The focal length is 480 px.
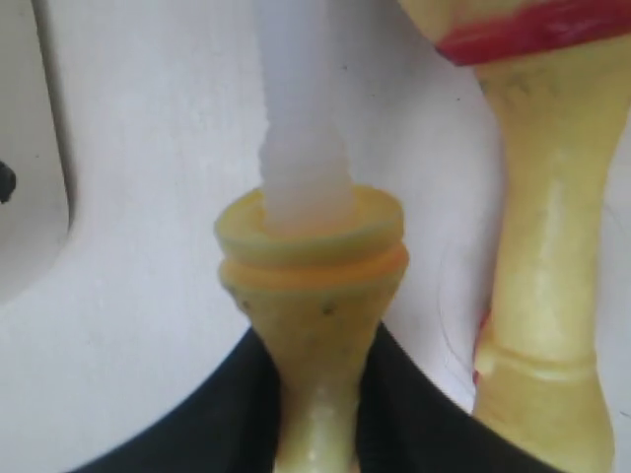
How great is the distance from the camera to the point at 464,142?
161 mm

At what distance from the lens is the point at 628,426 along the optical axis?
0.18 metres

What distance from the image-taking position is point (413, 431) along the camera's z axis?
6.9cm

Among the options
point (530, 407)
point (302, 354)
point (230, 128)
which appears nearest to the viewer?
point (302, 354)

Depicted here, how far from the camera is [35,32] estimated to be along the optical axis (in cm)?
17.2

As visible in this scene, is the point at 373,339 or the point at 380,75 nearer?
the point at 373,339

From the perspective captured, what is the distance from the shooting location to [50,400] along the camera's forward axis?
0.25 m

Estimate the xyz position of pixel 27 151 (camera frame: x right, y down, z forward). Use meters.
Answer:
(-0.101, -0.022, 0.172)

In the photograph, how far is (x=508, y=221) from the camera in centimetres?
13.2

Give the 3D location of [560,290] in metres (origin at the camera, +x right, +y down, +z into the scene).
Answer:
(0.064, 0.020, 0.127)

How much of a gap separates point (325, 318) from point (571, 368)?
8.4cm

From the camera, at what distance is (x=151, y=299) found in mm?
216

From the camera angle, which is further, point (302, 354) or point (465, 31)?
point (465, 31)

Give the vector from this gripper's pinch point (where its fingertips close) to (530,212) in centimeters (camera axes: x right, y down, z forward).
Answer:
(5.3, -3.2, 0.5)

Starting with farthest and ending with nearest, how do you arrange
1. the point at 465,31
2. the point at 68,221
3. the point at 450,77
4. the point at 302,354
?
1. the point at 68,221
2. the point at 450,77
3. the point at 465,31
4. the point at 302,354

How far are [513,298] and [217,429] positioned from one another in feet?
0.32

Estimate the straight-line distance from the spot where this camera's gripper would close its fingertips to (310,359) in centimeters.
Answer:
3.3

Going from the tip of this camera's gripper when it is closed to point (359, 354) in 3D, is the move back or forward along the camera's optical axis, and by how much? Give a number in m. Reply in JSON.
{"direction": "back", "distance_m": 0.028}

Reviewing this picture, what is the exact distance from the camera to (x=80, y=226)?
213 mm

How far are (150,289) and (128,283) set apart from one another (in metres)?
0.01

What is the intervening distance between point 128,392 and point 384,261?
198 mm

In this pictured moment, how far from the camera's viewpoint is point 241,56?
0.562 ft

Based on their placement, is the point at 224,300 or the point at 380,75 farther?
the point at 224,300

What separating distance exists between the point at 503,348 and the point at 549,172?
5.4 cm

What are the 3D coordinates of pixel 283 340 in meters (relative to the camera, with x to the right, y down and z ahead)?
(-0.006, 0.023, 0.087)

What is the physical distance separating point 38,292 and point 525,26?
23.0 cm

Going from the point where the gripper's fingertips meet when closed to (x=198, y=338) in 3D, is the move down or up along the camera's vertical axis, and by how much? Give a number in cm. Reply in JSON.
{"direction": "down", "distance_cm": 2.3}
